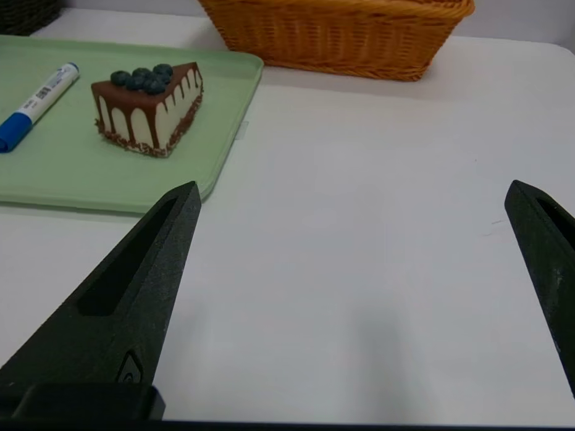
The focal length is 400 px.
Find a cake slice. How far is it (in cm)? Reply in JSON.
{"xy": [147, 108], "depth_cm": 28.9}
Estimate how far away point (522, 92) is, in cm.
44.2
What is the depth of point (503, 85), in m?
0.454
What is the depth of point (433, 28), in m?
0.384
